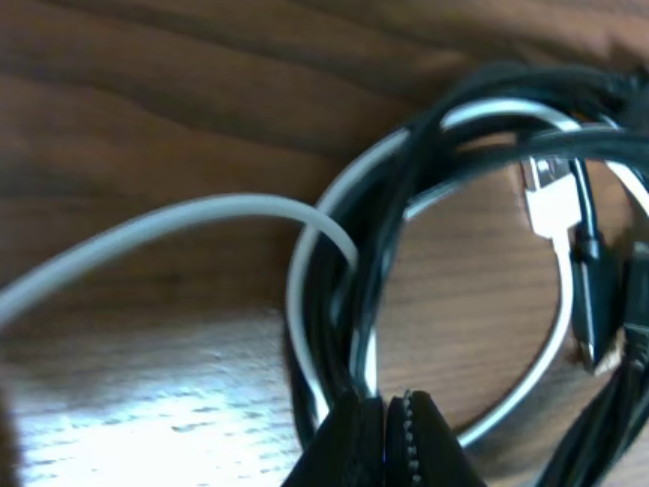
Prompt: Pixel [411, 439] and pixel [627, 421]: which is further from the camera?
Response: Pixel [627, 421]

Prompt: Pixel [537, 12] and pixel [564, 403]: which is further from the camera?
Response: Pixel [564, 403]

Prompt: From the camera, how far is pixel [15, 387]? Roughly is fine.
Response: 10 cm

